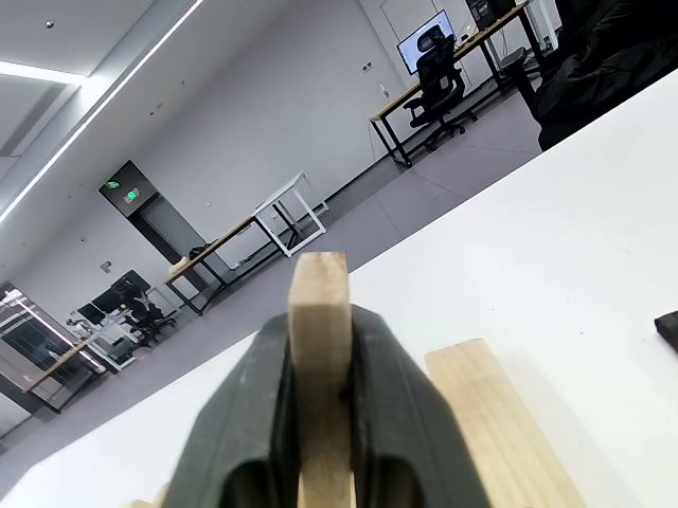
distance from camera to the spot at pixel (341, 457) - 7cm
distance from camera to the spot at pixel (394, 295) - 35cm
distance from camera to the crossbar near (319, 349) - 7cm
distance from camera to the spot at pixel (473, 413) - 18cm
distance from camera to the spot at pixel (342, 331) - 7cm
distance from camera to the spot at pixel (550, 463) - 15cm
